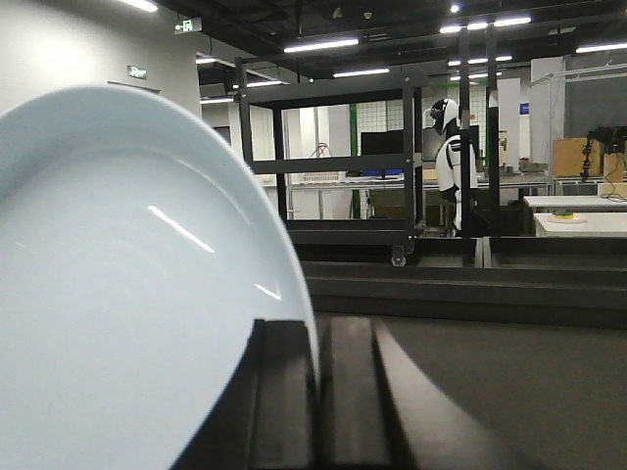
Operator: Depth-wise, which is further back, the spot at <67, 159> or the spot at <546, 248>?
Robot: the spot at <546, 248>
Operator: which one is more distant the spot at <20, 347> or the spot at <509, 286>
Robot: the spot at <509, 286>
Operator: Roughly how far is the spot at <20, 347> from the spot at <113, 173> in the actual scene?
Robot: 66 mm
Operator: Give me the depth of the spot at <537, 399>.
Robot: 705 mm
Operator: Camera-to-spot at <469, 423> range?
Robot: 74 mm
